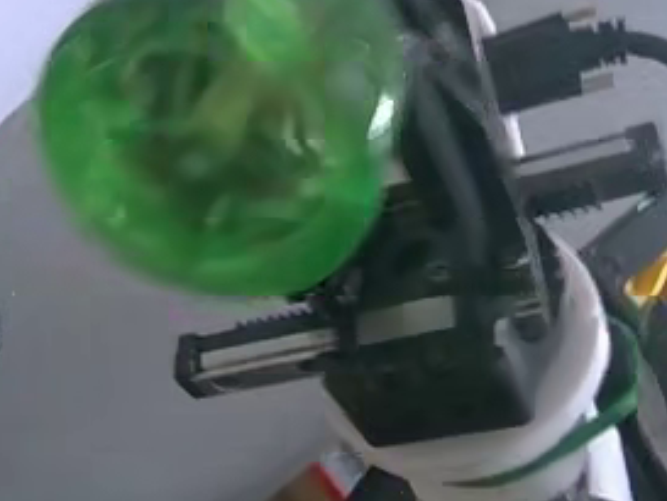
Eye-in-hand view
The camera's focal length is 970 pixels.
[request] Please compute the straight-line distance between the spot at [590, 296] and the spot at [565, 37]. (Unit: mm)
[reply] I'd say 61 millimeters.
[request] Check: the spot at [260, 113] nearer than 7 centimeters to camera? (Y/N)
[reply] N
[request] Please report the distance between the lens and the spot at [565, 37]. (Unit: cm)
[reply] It's about 21.5 centimeters away.
